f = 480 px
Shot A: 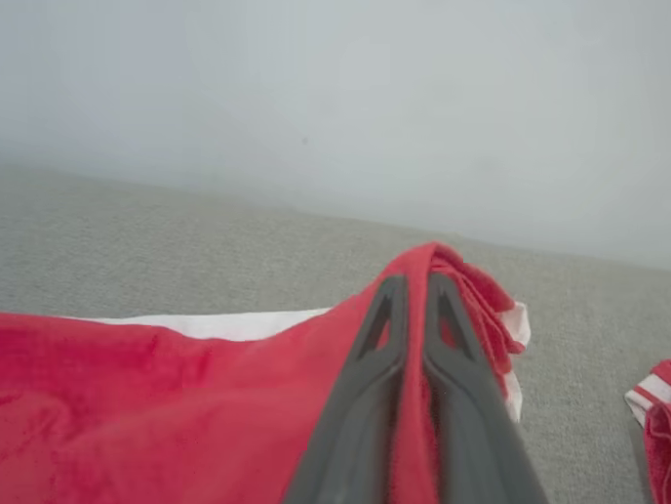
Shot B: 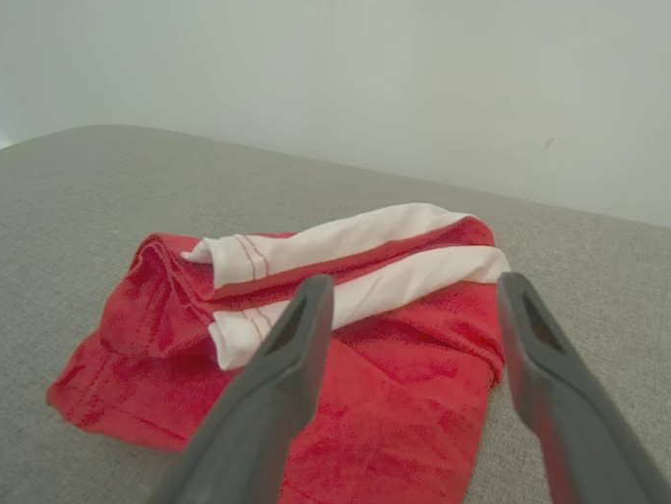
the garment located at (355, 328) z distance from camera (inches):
8.4
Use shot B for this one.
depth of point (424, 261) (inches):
8.5
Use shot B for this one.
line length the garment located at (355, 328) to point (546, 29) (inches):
15.8
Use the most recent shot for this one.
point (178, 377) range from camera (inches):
8.2
